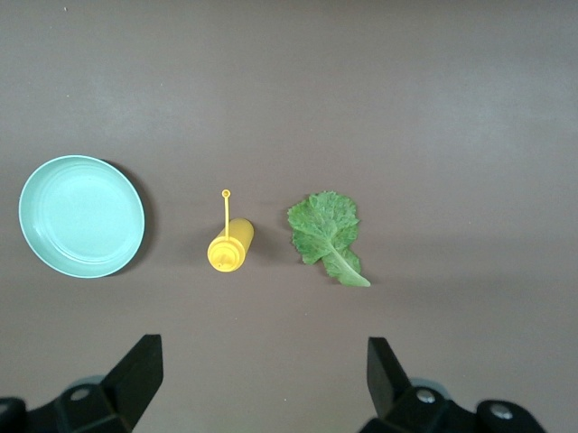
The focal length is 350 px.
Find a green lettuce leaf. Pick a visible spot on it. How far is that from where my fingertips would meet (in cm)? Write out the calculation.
Where the fingertips would meet: pixel (268, 345), depth ≈ 16.4 cm
Green lettuce leaf: pixel (325, 233), depth ≈ 55.8 cm
Ahead = object depth - fingertip depth = 55.8 - 16.4 = 39.4 cm
Right of the fingertips ≈ 6.6 cm
Down from the fingertips ≈ -3.5 cm
Distance = sqrt(ahead^2 + right^2 + down^2) = sqrt(39.4^2 + 6.6^2 + (-3.5)^2) = 40.1 cm
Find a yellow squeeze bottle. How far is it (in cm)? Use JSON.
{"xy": [230, 245], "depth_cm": 43.0}
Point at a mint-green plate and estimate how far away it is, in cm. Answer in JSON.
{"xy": [81, 216], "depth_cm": 57.0}
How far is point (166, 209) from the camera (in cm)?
57.2
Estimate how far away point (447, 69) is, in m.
0.537
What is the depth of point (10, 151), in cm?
55.7
